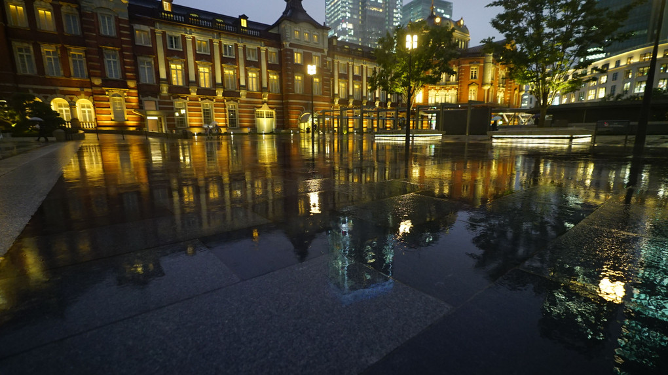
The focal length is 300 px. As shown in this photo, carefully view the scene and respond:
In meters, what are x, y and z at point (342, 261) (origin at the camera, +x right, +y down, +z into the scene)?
(0.07, 0.62, 2.54)

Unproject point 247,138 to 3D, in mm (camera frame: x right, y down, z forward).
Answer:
(-8622, -4880, 30078)

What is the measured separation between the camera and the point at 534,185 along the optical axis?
18.1 feet

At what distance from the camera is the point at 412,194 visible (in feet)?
16.2

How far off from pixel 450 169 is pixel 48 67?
40.0 metres

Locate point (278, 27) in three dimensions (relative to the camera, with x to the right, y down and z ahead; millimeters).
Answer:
(-7832, -22443, 42344)

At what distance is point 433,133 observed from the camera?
23.5 metres

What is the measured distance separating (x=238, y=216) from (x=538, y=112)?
125ft

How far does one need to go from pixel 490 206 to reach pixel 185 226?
156 inches

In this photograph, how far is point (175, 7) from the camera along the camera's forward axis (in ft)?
131

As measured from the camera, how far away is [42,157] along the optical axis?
10570 mm

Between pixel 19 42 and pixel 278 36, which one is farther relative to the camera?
pixel 278 36

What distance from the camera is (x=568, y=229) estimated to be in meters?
3.26

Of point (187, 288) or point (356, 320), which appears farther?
point (187, 288)

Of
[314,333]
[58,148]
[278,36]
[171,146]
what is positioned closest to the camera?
[314,333]

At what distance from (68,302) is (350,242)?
215 centimetres

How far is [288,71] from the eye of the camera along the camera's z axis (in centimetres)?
4231

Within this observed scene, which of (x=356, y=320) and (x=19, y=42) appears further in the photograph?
(x=19, y=42)

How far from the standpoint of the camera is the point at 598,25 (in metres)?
18.4

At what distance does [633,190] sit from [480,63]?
57667mm

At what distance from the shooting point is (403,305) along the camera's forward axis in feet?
6.34

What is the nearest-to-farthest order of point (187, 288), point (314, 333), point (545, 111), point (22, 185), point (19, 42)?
1. point (314, 333)
2. point (187, 288)
3. point (22, 185)
4. point (545, 111)
5. point (19, 42)

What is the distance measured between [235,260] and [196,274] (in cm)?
33
